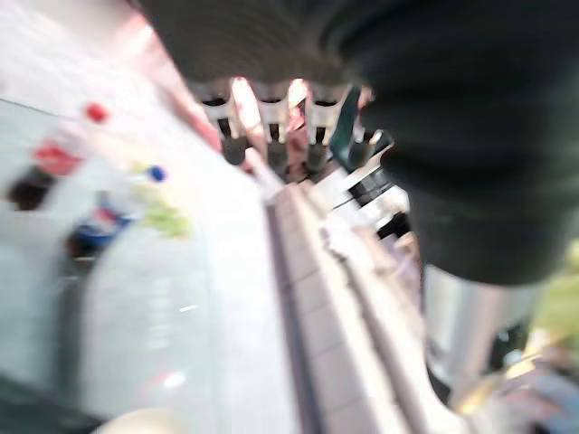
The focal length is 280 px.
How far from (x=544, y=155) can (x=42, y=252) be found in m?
0.59

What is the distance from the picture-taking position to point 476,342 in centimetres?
13.7

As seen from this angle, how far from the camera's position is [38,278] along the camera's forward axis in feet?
1.36

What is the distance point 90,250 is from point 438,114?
1.857 feet

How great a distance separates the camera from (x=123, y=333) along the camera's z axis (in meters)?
0.47

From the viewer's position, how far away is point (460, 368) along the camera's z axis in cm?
16.6

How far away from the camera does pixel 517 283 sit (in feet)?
0.30

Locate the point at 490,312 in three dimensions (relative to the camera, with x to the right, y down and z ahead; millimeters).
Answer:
(72, 28, 104)

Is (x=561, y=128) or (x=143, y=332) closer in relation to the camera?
(x=561, y=128)

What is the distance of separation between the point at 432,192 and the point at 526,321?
0.08 metres

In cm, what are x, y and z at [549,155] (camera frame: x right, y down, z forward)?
(6.0, -1.9, 6.7)

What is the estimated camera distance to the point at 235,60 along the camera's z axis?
0.07 metres

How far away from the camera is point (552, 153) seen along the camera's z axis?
0.07 meters

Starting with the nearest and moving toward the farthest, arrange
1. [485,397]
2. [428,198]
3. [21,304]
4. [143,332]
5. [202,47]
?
[202,47] → [428,198] → [485,397] → [21,304] → [143,332]

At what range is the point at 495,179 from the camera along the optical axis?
73 mm

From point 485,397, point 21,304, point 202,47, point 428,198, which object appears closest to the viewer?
point 202,47

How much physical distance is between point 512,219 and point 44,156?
0.54 m

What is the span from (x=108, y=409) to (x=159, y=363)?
105 millimetres

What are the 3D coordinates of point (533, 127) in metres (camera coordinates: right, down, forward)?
(0.053, -0.024, 0.063)

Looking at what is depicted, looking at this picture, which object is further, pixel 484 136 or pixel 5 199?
pixel 5 199

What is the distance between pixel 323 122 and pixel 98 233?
0.45 m

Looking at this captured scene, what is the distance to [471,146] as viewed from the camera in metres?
0.07
